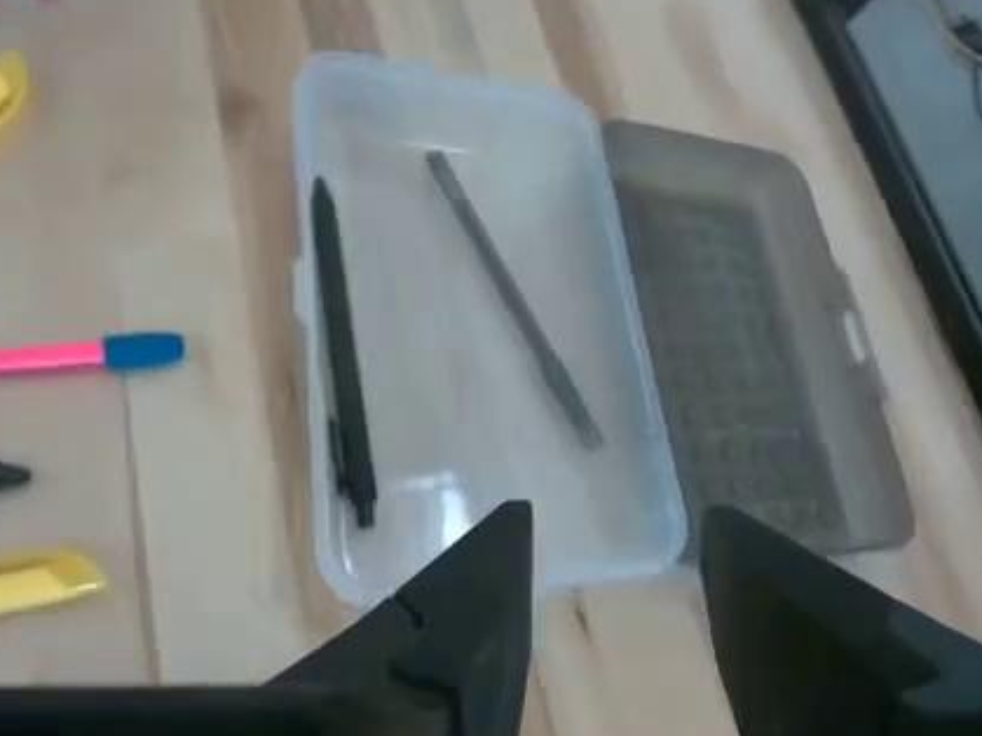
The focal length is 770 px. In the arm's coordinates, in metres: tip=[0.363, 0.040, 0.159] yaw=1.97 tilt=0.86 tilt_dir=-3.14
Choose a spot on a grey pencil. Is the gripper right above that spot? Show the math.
Grey pencil: pixel (514, 301)
Where the gripper would land: (362, 648)
Gap right in the picture ~ 0.048 m
Gap up in the picture ~ 0.145 m
Picture right, in the arm's axes = (cos(yaw), sin(yaw)) = (cos(1.97), sin(1.97)) = (-0.389, 0.921)
Picture up, in the arm's axes = (-sin(yaw), cos(yaw)) = (-0.921, -0.389)
Move = gap right * picture right + gap up * picture up = 0.048 * (-0.389, 0.921) + 0.145 * (-0.921, -0.389) = (-0.152, -0.012) m
Target = tip + move = (0.363, 0.040) + (-0.152, -0.012) = (0.211, 0.028) m
Length of the move = sqrt((-0.152)**2 + (-0.012)**2) = 0.152 m
Lined up (within 0.02 m)? 0.152 >= 0.02, so no
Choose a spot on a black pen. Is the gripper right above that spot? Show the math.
Black pen: pixel (341, 385)
Where the gripper would land: (362, 648)
Gap right in the picture ~ -0.019 m
Gap up in the picture ~ 0.091 m
Picture right, in the arm's axes = (cos(yaw), sin(yaw)) = (cos(1.97), sin(1.97)) = (-0.389, 0.921)
Picture up, in the arm's axes = (-sin(yaw), cos(yaw)) = (-0.921, -0.389)
Move = gap right * picture right + gap up * picture up = -0.019 * (-0.389, 0.921) + 0.091 * (-0.921, -0.389) = (-0.076, -0.053) m
Target = tip + move = (0.363, 0.040) + (-0.076, -0.053) = (0.287, -0.013) m
Length of the move = sqrt((-0.076)**2 + (-0.053)**2) = 0.093 m
Lined up (within 0.02 m)? 0.093 >= 0.02, so no
